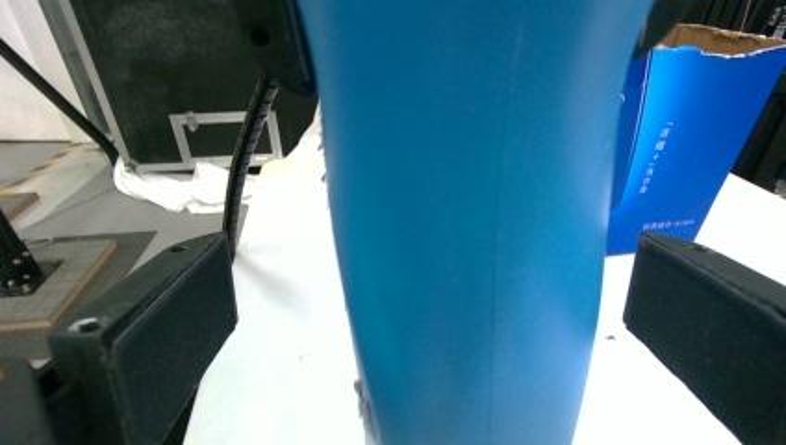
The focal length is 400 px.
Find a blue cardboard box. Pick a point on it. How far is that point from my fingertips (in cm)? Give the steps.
Where the fingertips would meet: at (424, 245), depth: about 11.2 cm
Blue cardboard box: at (699, 84), depth: about 26.0 cm
Forward = object depth - fingertip depth = 26.0 - 11.2 = 14.8 cm
Right of the fingertips: about 19.1 cm
Down from the fingertips: about -9.6 cm
Straight-line distance = sqrt(forward^2 + right^2 + down^2) = sqrt(14.8^2 + 19.1^2 + (-9.6)^2) = 26.0 cm
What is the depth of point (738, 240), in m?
0.353
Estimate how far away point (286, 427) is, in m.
0.213
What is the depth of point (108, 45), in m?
1.676
